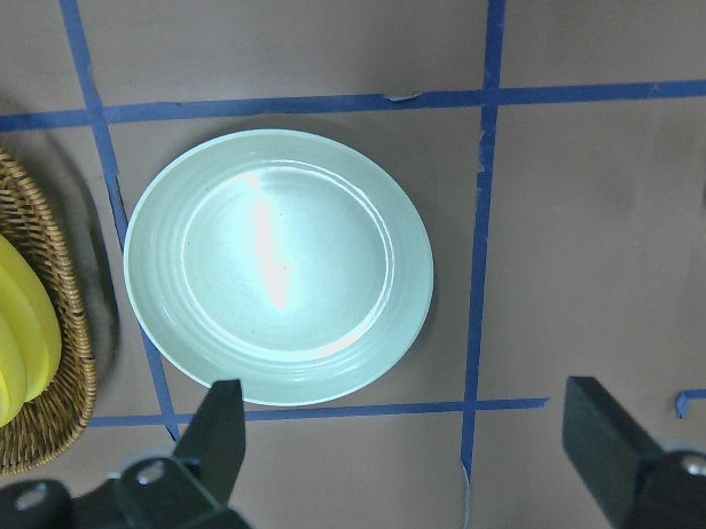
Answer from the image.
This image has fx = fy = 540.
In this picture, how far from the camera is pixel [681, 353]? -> Looks like 15.8 inches.
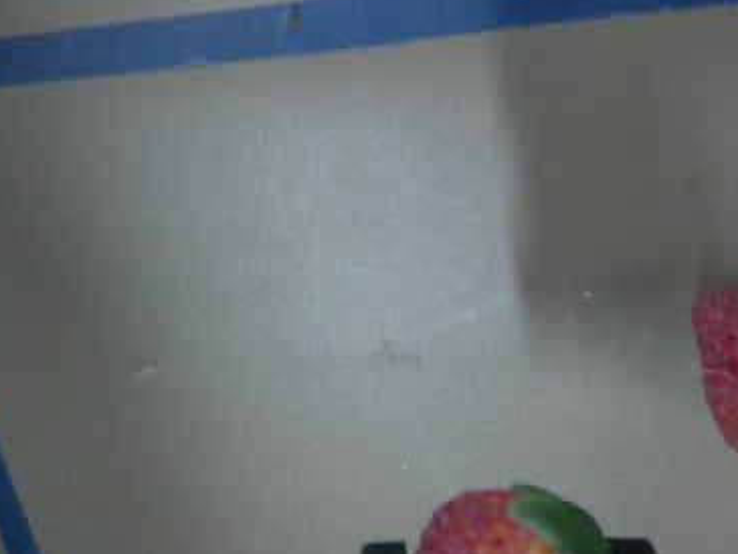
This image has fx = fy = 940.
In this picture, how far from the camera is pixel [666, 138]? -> Looks like 6.7 inches.
